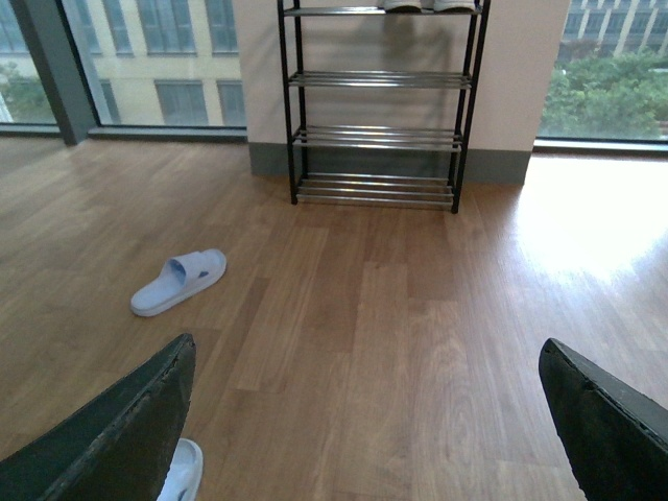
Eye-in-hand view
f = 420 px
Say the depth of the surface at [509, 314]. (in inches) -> Maybe 33.5 inches.
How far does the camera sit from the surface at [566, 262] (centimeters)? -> About 101.5 centimeters.
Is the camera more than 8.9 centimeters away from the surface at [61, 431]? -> No
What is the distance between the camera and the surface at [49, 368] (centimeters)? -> The depth is 74.0 centimeters.
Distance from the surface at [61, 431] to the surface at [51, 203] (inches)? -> Roughly 59.2 inches.
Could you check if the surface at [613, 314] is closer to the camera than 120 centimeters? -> Yes
